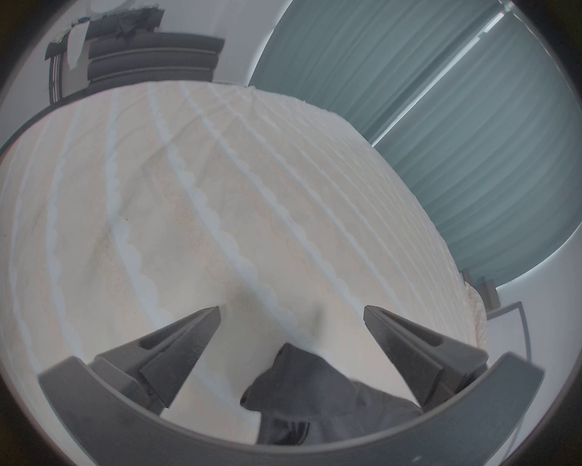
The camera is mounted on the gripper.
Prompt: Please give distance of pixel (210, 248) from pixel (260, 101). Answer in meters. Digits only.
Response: 0.437

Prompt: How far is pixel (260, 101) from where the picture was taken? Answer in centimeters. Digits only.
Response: 35.0

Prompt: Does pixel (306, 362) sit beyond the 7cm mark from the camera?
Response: yes

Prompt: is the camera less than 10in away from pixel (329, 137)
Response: no

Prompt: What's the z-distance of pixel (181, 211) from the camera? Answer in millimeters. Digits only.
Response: 126

